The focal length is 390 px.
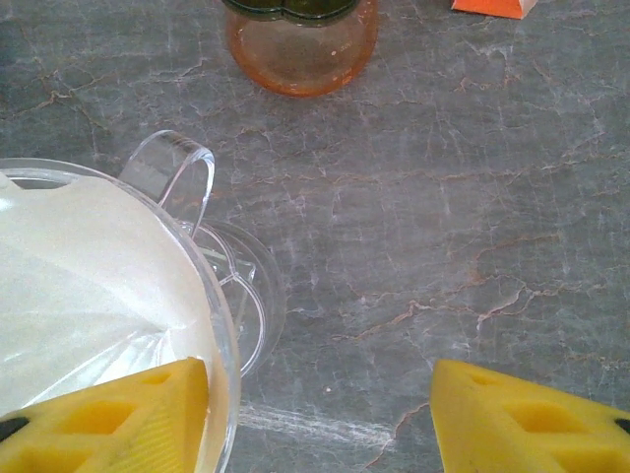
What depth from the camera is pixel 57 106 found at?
0.878 ft

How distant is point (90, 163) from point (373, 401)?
254 mm

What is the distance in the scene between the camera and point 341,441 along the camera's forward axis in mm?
255

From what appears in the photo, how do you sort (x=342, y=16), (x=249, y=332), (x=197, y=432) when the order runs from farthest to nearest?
(x=249, y=332), (x=342, y=16), (x=197, y=432)

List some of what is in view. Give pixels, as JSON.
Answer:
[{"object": "filter", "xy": [89, 266]}]

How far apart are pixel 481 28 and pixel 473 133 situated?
79mm

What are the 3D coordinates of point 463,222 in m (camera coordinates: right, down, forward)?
(0.100, -0.008, 0.267)

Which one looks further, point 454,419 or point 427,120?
point 427,120

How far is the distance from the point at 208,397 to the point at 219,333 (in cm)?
2.3

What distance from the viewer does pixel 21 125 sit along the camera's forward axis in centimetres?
26.6

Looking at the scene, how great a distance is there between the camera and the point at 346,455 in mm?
254

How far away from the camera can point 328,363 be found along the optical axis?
25.8 cm

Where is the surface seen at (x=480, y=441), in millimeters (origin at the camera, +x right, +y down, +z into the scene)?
(29, 37, 67)

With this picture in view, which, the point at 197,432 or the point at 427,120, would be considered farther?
the point at 427,120

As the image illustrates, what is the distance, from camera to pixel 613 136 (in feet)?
0.897

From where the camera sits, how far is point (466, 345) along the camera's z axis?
261mm

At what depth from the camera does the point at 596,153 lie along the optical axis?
0.272 m
